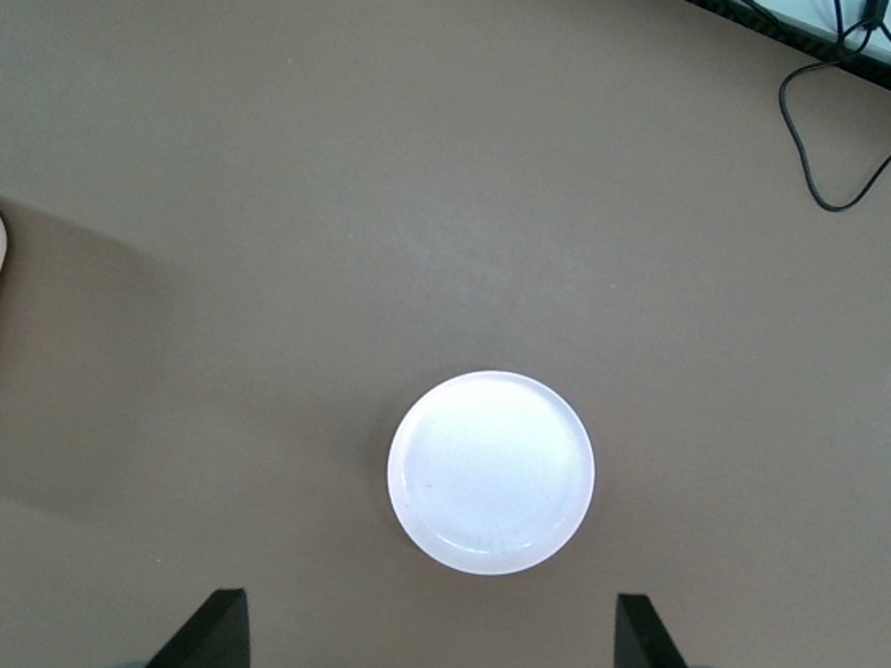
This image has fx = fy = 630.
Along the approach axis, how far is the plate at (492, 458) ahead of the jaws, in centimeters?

Only counting the approach direction, the plate at (492, 458) is forward of the fingertip plane by 40.2 centimeters.

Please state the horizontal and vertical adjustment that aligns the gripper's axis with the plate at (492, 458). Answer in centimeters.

Aligning the claw with the plate at (492, 458) in the gripper frame takes 2.6 centimeters right and 5.7 centimeters down.

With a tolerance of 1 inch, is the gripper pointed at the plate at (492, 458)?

No.

